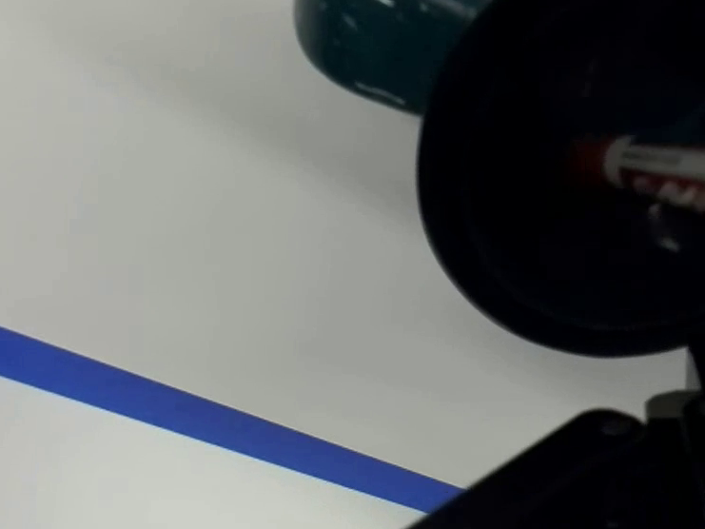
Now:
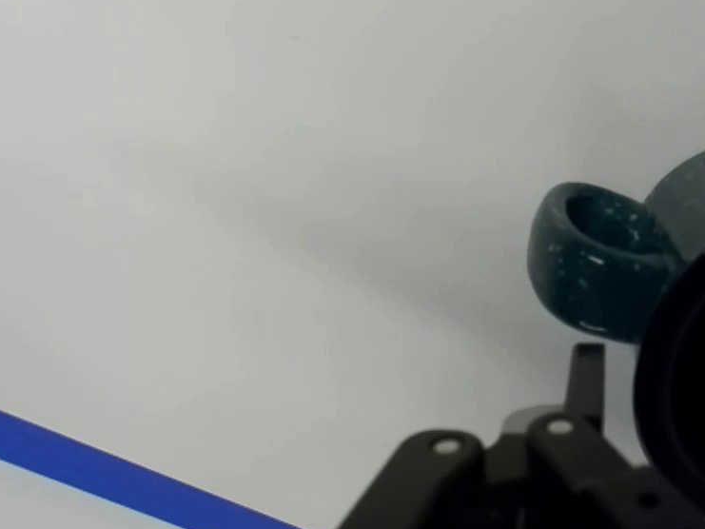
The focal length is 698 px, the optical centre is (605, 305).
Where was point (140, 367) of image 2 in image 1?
out of view
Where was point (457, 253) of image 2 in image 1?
[222, 2]
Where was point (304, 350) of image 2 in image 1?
[17, 116]
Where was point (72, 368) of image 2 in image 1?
out of view
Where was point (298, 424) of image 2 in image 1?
[23, 215]
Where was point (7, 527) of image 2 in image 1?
out of view
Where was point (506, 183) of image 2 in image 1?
out of view
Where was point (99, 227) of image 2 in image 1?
out of view
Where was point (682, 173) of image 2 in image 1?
out of view
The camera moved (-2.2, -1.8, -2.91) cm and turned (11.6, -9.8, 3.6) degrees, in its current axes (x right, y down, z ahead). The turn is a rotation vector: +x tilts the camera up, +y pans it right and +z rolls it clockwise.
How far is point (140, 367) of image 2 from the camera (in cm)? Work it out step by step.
In image 1: out of view, so can't triangulate
Estimated depth ~ 26.8 cm
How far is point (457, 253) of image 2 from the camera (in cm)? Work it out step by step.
In image 1: (222, 2)
Lens distortion: small
Corrected for the turn = (222, 2) rotated by (-11.6, 9.8, -3.6) degrees = (371, 191)
Parallax in x = 371 - 457 = -86 px
Pixels from centre = 371 - 605 = -234 px
Depth = (focal length * move right - pixels from centre * move ahead) / parallax = (698 * (-2.2) - (-234) * (-2.91)) / (-86) = (-1535.6 - 680.94) / (-86) = -2216.54 / (-86) = 25.8 cm
